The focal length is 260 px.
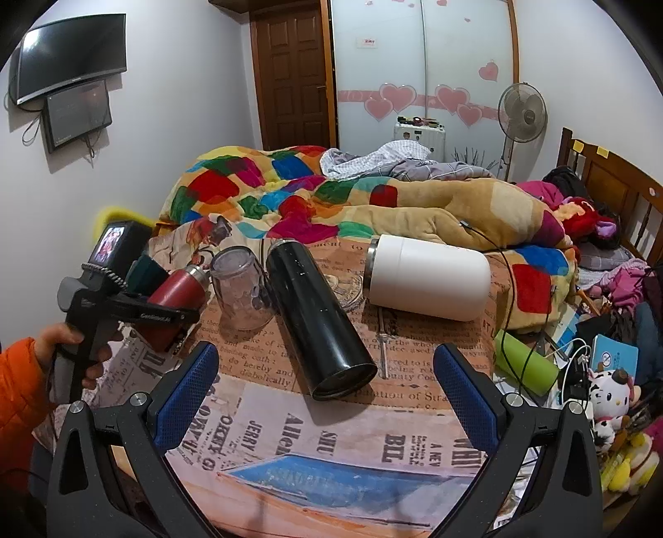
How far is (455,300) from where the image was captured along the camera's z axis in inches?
9.45

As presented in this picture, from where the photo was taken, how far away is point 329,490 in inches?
6.30

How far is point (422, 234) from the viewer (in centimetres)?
55.1

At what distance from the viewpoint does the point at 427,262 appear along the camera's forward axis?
246mm

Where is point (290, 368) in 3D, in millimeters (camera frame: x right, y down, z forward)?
(-35, 100, 259)

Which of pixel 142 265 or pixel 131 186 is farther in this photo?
pixel 131 186

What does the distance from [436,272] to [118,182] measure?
5.164 feet

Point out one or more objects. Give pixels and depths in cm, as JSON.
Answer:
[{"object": "patchwork quilt", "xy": [289, 198], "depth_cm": 72.5}, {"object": "black flask", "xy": [314, 314], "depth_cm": 23.5}]

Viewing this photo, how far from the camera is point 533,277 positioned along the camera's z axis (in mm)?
417

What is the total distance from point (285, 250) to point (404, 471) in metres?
0.273

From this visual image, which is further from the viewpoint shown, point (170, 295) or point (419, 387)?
point (170, 295)

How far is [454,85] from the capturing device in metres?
1.369

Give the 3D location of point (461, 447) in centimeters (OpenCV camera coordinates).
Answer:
(12.8, 16.0, 17.0)

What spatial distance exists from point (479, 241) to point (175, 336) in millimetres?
626

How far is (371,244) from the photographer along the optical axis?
27.7 cm

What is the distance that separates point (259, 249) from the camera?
1.865 feet

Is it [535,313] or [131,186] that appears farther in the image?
[131,186]

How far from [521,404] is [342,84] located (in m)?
2.170
